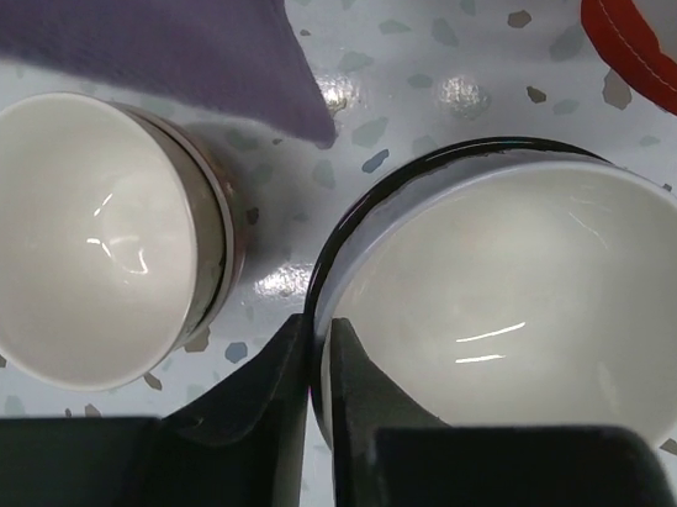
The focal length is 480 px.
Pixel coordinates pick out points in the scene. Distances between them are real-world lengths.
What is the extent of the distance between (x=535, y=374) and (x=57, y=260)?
21.7 cm

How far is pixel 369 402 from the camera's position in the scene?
81mm

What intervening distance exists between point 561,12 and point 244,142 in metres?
0.165

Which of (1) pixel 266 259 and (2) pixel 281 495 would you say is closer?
(2) pixel 281 495

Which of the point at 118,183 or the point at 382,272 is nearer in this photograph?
the point at 382,272

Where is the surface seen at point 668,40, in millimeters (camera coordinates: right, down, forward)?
(81, -52, 114)

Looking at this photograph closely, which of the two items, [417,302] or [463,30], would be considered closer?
[417,302]

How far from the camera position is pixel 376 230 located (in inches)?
4.66

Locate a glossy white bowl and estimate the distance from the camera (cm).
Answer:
(524,304), 17.4 cm

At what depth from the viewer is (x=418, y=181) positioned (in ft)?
0.403

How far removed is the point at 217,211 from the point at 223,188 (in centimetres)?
1.4

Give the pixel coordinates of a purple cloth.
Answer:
(130,9)

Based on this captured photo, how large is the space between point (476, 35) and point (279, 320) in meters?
0.179

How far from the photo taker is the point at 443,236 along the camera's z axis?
16.4 centimetres

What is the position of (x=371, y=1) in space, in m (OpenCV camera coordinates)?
(0.016, -0.121, 0.228)

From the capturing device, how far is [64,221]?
0.755ft

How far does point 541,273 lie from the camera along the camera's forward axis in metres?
0.169

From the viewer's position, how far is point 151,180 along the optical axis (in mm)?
229

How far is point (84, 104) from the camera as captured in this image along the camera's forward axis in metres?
0.175
